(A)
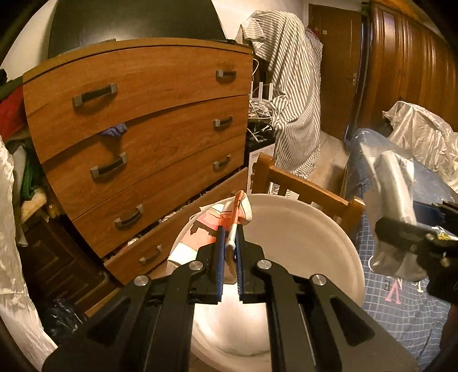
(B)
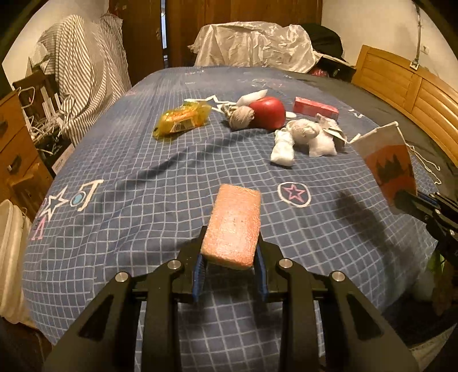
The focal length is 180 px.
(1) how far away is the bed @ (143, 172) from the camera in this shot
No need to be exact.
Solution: 8 inches.
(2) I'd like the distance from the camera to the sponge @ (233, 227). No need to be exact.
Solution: 4 inches.
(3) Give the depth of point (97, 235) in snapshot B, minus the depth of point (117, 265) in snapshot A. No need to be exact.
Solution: -13 inches.
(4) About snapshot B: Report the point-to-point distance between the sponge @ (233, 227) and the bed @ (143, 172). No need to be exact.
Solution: 6 inches.
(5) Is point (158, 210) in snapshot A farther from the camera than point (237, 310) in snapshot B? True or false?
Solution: True.
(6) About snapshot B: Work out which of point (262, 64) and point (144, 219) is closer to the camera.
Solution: Point (144, 219).
